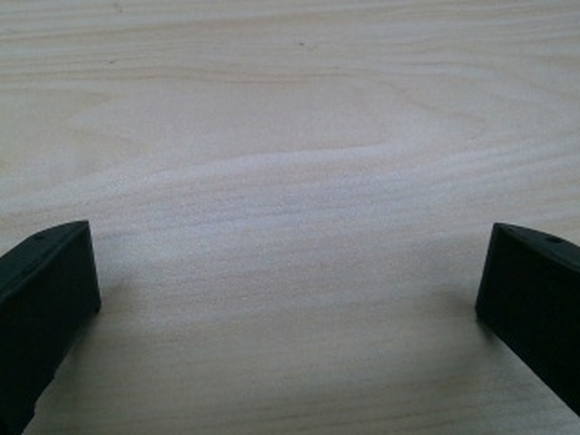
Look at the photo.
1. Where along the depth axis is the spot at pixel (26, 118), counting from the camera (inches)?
roughly 4 inches
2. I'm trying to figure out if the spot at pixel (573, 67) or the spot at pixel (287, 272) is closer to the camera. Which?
the spot at pixel (287, 272)
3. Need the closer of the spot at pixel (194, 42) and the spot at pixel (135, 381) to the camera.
the spot at pixel (135, 381)
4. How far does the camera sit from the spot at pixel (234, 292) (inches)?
roughly 4 inches
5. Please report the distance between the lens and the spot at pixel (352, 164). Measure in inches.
roughly 5 inches
